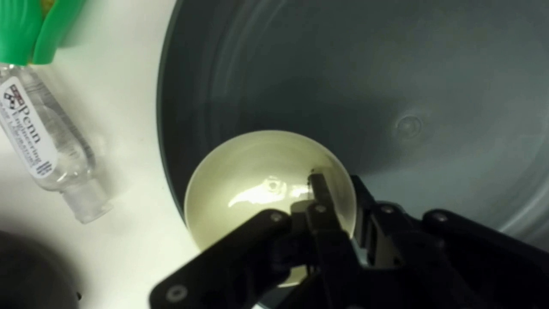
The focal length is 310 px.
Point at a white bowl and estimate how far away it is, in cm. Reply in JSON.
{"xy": [248, 179], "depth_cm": 15.9}
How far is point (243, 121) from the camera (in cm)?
17.7
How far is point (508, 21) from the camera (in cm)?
15.5
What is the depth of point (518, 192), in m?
0.186
